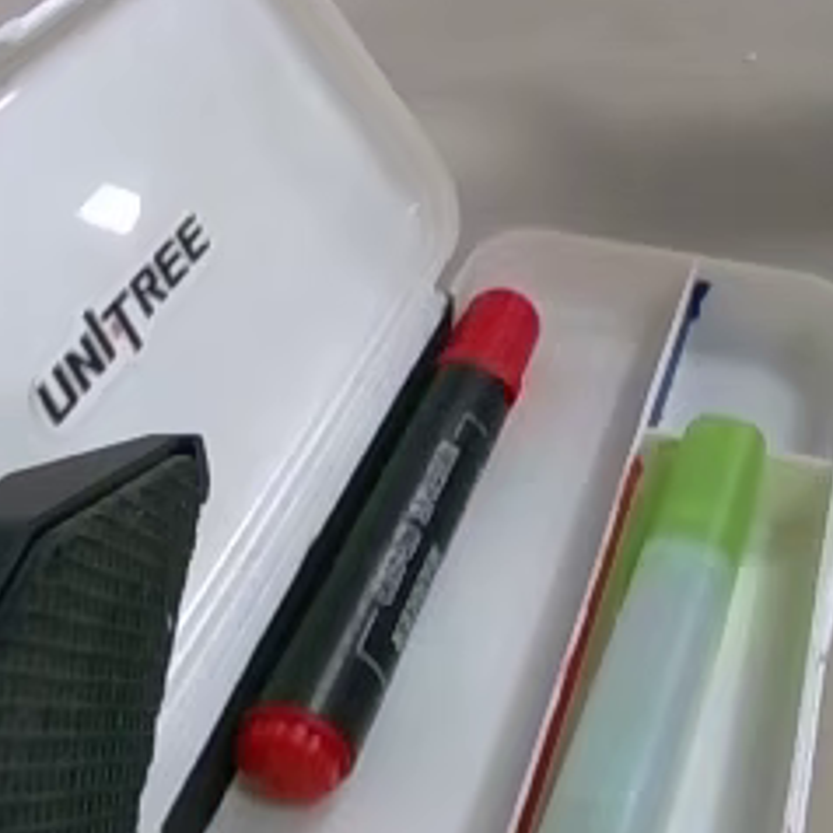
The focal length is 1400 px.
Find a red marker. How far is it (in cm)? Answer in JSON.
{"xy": [302, 733], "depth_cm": 20.4}
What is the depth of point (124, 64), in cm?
22.3
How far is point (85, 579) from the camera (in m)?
0.080
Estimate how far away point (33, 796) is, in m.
0.072
